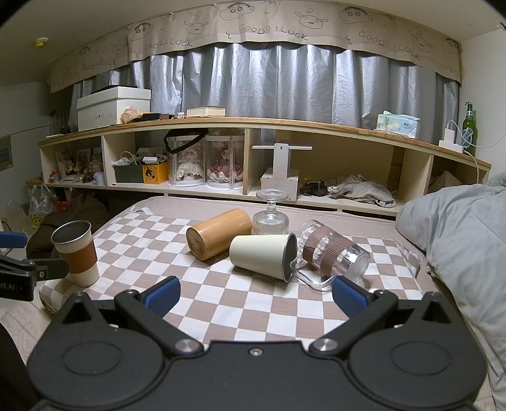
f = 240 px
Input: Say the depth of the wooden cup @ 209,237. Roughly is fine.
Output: approx. 0.42 m
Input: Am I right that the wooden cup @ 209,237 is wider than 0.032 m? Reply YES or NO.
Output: YES
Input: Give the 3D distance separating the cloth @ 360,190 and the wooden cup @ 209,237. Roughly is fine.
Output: approx. 0.68 m
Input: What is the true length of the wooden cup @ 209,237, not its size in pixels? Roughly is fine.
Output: approx. 0.14 m
